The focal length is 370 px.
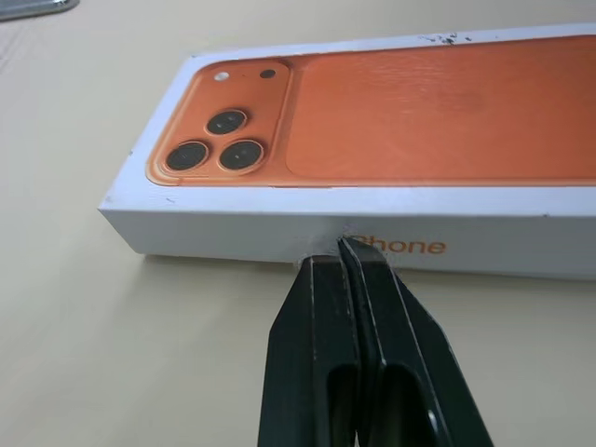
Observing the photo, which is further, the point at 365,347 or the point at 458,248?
the point at 458,248

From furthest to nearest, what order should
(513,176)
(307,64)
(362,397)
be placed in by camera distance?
(307,64) > (513,176) > (362,397)

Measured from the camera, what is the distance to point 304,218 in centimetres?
9.9

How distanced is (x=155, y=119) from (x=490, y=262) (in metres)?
0.122

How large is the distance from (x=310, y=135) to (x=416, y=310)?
69 millimetres

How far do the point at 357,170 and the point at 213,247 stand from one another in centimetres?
5.0

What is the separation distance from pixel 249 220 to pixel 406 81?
7.3 cm

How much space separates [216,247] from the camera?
0.381ft

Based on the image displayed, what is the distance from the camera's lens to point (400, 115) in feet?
0.379

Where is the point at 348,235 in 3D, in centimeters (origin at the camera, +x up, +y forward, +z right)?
(-0.3, 10.1, 1.4)

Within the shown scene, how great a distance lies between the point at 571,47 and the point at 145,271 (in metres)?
0.169

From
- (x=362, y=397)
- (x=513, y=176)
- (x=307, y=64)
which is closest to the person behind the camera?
(x=362, y=397)

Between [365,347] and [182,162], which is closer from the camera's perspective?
[365,347]

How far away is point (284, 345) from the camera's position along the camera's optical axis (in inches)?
2.42

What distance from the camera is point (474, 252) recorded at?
0.099 meters

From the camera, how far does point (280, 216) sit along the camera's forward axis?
10.0 cm

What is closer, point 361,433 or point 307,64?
point 361,433

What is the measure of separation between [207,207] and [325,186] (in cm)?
3.4

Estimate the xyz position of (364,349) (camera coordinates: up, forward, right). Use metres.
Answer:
(-0.021, 0.061, 0.011)

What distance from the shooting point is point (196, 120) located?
132mm

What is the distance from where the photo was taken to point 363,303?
0.221ft

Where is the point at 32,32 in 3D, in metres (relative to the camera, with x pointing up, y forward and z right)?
(0.141, 0.264, -0.193)

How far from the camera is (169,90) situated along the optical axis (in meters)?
0.147
